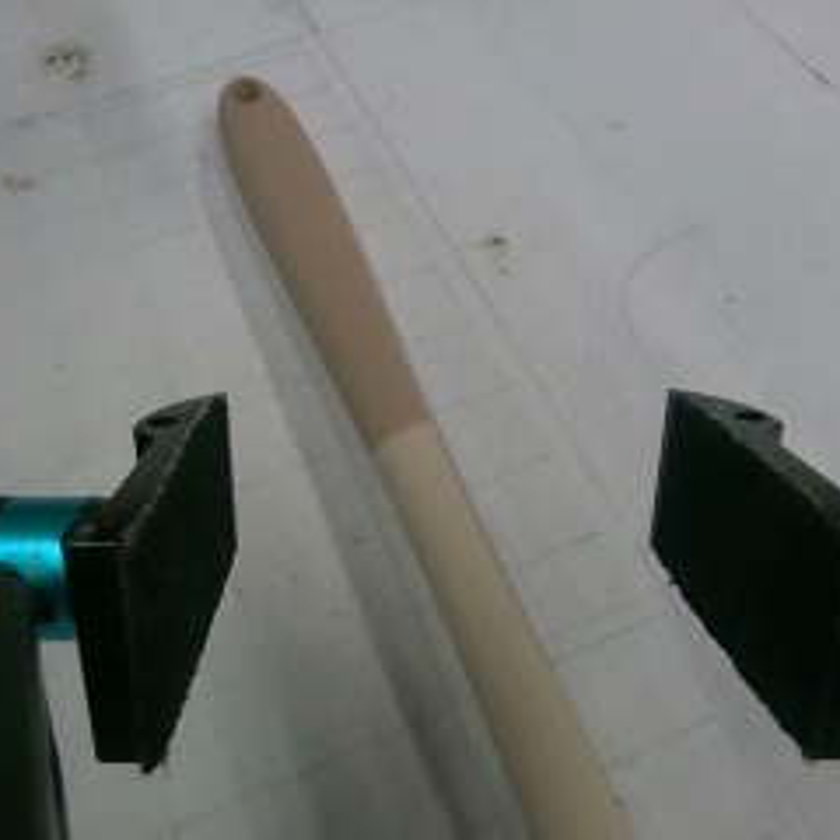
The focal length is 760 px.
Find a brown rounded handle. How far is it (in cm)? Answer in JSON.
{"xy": [561, 782], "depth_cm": 12.4}
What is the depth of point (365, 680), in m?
0.144
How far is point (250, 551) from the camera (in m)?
0.158
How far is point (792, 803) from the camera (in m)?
0.129
